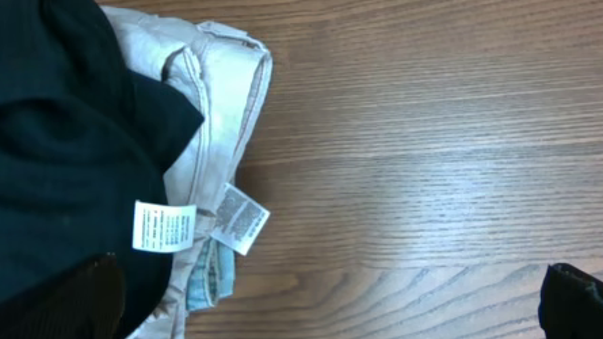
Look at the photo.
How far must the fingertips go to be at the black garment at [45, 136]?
0.196 m
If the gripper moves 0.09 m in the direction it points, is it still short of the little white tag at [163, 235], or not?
Yes
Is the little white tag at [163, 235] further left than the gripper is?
Yes
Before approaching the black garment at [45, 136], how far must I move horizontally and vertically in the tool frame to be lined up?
0.147 m left, 0.032 m down
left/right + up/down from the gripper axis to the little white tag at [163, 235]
0.092 m left, 0.085 m down
